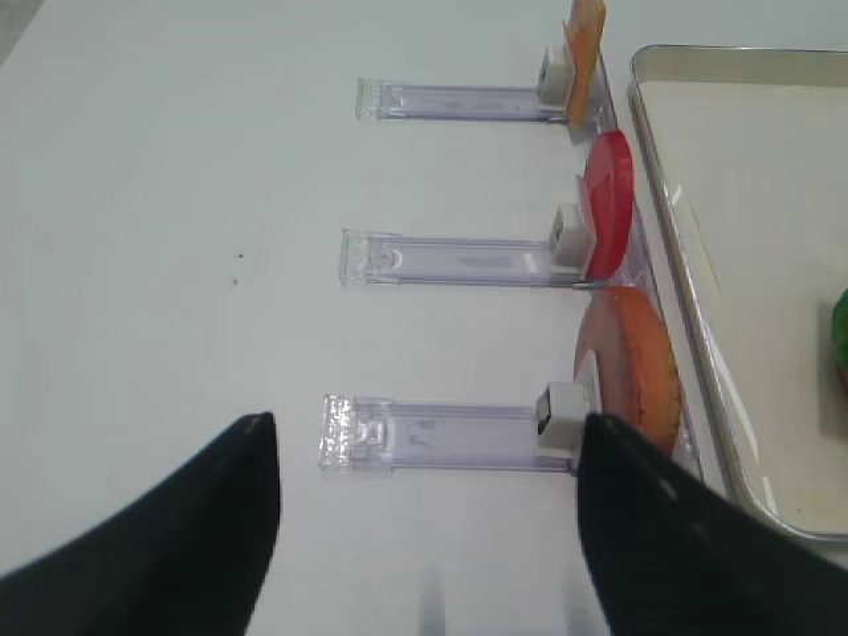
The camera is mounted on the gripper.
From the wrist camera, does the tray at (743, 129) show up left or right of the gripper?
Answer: Right.
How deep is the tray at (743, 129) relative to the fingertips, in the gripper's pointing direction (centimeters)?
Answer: 37.7 cm.
